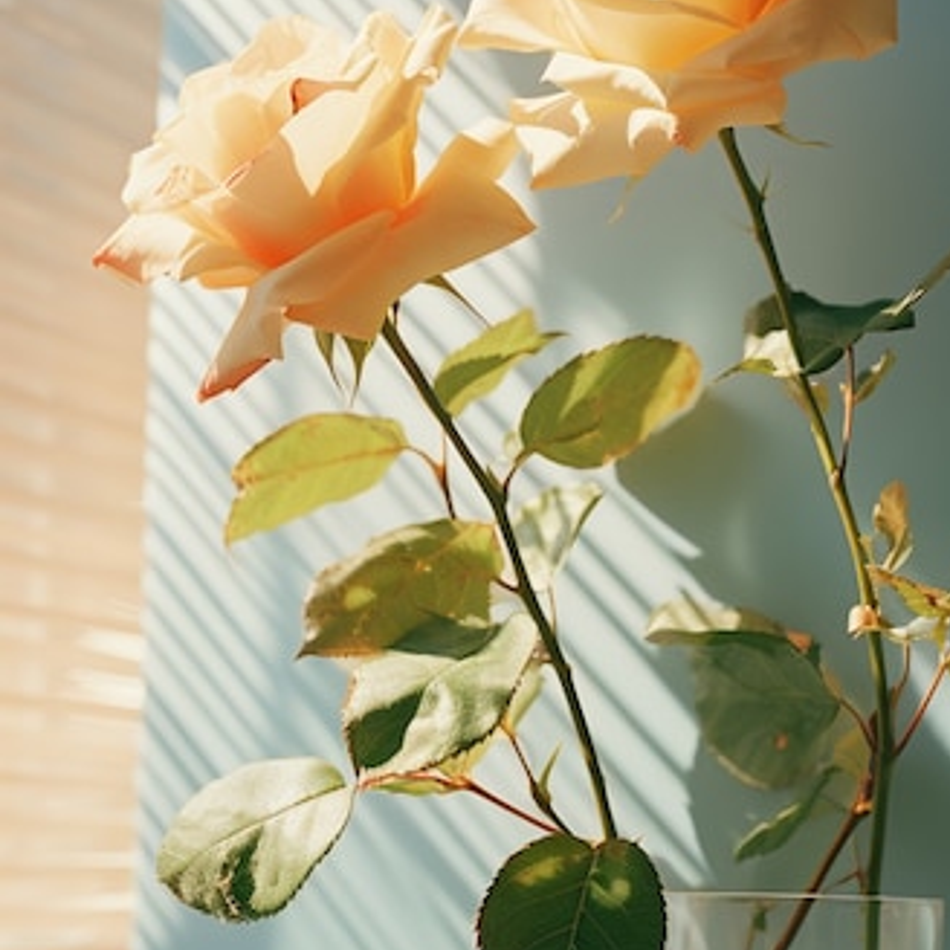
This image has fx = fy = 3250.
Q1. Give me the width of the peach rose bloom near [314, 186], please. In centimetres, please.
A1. 10.7 cm

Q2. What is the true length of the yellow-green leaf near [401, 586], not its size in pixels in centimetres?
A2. 5.8 cm

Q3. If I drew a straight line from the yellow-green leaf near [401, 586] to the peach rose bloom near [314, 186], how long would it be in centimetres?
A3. 13.5 cm

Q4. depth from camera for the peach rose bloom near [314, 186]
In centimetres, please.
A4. 81.3 cm

